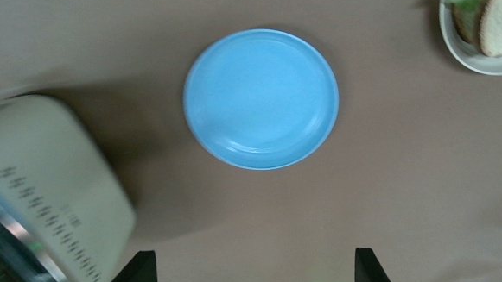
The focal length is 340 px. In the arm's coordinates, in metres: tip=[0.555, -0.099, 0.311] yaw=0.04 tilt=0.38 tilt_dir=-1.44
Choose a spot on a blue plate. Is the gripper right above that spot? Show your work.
Blue plate: at (262, 90)
Where the gripper would land: (261, 70)
Gap right in the picture ≈ 0.000 m
Gap up in the picture ≈ -0.027 m
Picture right, in the arm's axes = (cos(yaw), sin(yaw)) = (cos(0.04), sin(0.04)) = (0.999, 0.040)
Picture up, in the arm's axes = (-sin(yaw), cos(yaw)) = (-0.040, 0.999)
Move = gap right × picture right + gap up × picture up = 0.000 × (0.999, 0.040) + (-0.027) × (-0.040, 0.999) = (0.001, -0.027) m
New position = tip + move = (0.555, -0.099) + (0.001, -0.027) = (0.556, -0.126) m
Length of the move = √(0.001² + (-0.027)²) = 0.027 m
Lined up (within 0.02 m)? 0.027 ≥ 0.02, so no
